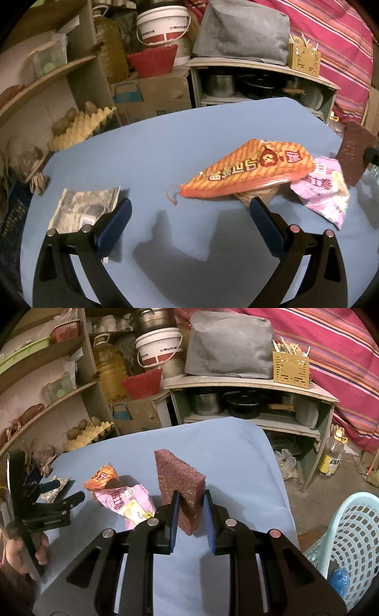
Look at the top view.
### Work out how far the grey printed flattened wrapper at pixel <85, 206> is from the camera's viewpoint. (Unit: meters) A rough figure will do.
The grey printed flattened wrapper at pixel <85, 206> sits about 0.14m away.

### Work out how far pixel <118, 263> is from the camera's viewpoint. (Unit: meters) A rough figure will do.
Pixel <118, 263> sits about 0.11m away.

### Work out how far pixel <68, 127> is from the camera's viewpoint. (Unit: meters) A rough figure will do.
Pixel <68, 127> sits about 0.47m away.

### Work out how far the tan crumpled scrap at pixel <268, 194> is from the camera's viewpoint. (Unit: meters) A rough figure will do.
The tan crumpled scrap at pixel <268, 194> sits about 0.12m away.

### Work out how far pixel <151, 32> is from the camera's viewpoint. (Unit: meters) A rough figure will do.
Pixel <151, 32> sits about 0.54m away.

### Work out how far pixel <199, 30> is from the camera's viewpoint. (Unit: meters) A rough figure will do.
Pixel <199, 30> sits about 0.56m away.

